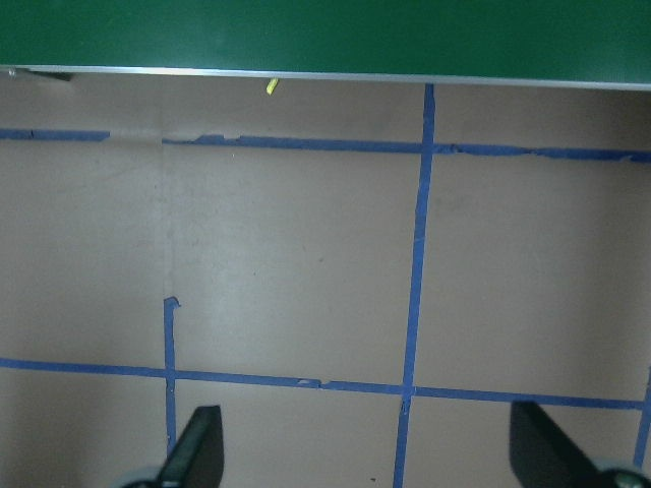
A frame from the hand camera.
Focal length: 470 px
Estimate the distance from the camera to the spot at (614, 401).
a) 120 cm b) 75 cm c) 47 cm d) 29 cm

c) 47 cm

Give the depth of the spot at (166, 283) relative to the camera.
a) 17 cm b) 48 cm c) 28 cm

b) 48 cm

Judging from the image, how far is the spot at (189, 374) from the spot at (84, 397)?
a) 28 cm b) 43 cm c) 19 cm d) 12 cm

d) 12 cm

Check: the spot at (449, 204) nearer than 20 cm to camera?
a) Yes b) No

b) No

